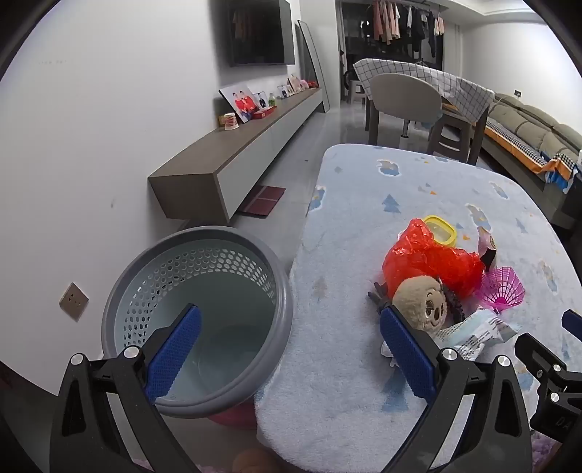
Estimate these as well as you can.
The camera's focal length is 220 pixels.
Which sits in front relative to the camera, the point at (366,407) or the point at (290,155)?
the point at (366,407)
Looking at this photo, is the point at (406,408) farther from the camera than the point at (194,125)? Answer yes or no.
no
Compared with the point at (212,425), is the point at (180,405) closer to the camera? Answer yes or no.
yes
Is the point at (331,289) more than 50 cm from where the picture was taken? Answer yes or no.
no
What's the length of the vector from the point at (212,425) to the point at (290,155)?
approximately 165.4 cm
